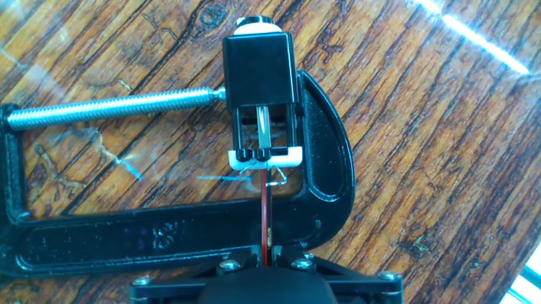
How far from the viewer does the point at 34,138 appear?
312 millimetres

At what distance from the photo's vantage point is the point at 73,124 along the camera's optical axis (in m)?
0.31

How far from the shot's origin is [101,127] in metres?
0.31

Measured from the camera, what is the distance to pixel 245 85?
0.754 feet

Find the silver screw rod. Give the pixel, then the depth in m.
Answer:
[110,107], 0.299 m

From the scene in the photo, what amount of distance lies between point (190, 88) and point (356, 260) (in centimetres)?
19.2

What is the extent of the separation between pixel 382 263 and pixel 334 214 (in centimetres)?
5.6

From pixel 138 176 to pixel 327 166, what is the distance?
152mm

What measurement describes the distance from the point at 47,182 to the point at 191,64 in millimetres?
150

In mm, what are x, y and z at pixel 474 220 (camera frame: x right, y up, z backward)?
(160, -57, -304)

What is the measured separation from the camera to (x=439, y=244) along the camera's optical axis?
11.90 inches

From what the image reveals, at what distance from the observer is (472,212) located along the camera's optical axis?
0.30 m

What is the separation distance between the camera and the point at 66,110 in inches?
11.78

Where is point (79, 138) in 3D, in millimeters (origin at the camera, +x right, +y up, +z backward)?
(-156, 8, -311)

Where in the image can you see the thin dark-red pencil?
(268,214)

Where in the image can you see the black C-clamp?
[325, 160]

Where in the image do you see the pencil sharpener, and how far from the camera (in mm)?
(259, 84), 230 mm

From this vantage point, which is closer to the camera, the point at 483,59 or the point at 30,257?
the point at 30,257

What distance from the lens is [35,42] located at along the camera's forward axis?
31.7cm
